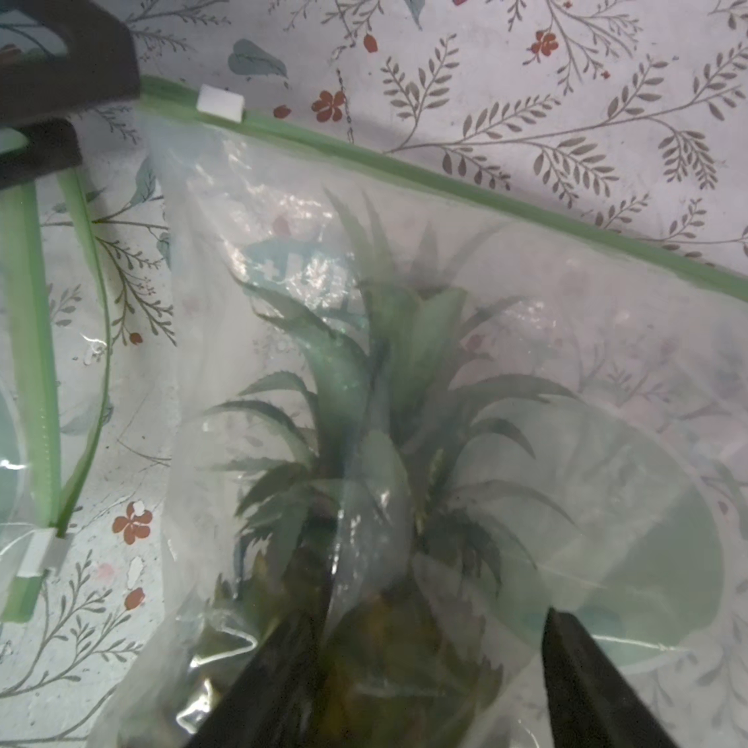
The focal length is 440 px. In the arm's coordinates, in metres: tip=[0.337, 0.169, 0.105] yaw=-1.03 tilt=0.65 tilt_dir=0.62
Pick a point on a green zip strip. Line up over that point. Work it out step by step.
Green zip strip: at (20, 612)
Spot straight below the gripper: (446, 561)
Error right in the picture ≈ -0.143 m
Error up in the picture ≈ -0.011 m
Picture right, in the arm's axes = (cos(yaw), sin(yaw)) = (cos(-1.03), sin(-1.03)) = (0.515, -0.857)
Picture up, in the arm's axes = (-sin(yaw), cos(yaw)) = (0.857, 0.515)
Move = error right * picture right + error up * picture up = -0.143 * (0.515, -0.857) + (-0.011) * (0.857, 0.515) = (-0.083, 0.117) m
New position = tip + move = (0.337, 0.169) + (-0.083, 0.117) = (0.254, 0.286) m
Length of the move = sqrt((-0.083)^2 + 0.117^2) = 0.143 m
Lined up to begin with (within 0.02 m)? 0.143 >= 0.02, so no
